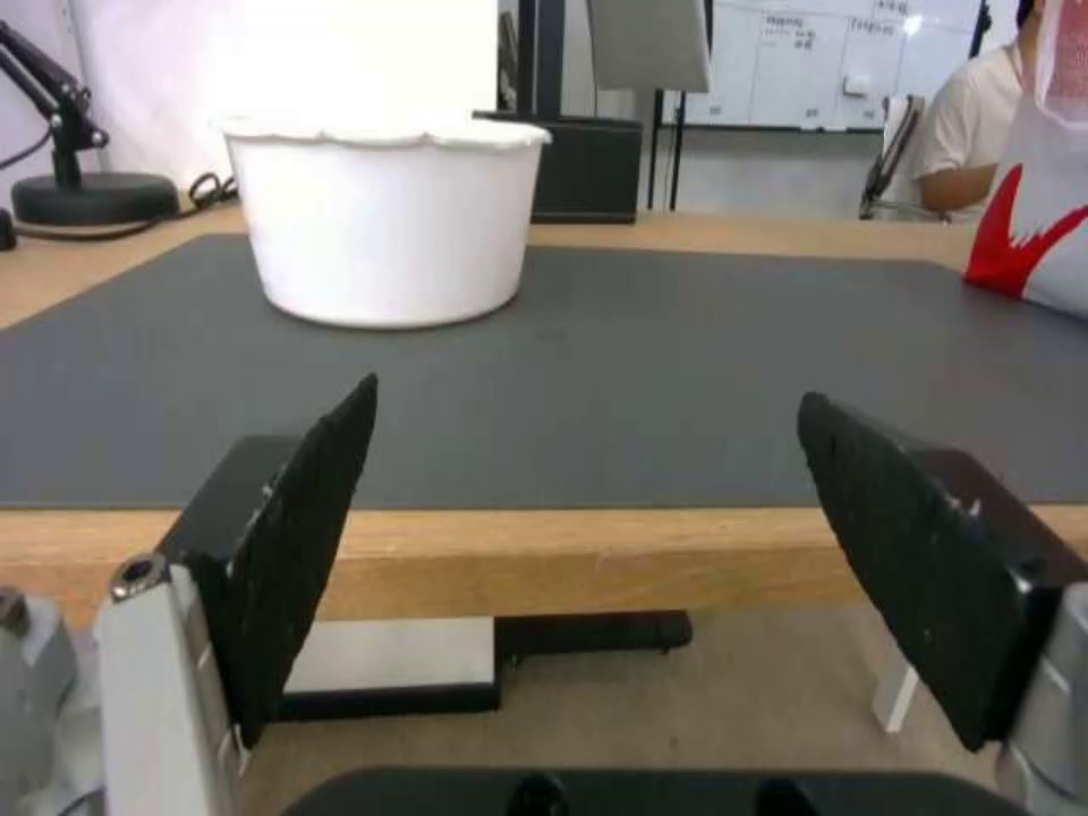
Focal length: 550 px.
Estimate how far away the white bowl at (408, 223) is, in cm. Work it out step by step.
Physical size ≈ 18.6 cm
Endpoints: (247, 221), (527, 225)
Apparent size = √((527 − 247)² + (225 − 221)²) = 280 px
Distance = focal length × physical size ÷ apparent size = 550 × 18.6 ÷ 280 = 36.5 cm
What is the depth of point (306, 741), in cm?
107.9
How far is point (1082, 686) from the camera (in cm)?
6.7
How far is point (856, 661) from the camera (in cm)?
129.6
